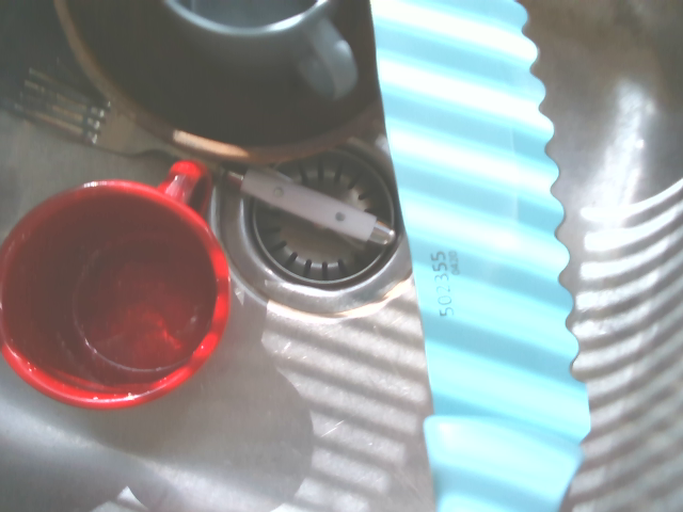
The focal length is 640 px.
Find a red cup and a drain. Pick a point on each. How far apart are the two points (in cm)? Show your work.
Red cup: at (107, 303), depth ≈ 32.6 cm
Drain: at (316, 229), depth ≈ 36.5 cm
Difference across the image ≈ 11.0 cm
Depth difference = 36.5 − 32.6 = 3.9 cm
Straight-line distance = √(difference across the image² + depth difference²) = √(11.0² + 3.9²) = 11.7 cm
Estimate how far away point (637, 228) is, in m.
0.343
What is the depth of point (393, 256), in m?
0.346
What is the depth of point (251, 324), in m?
0.331
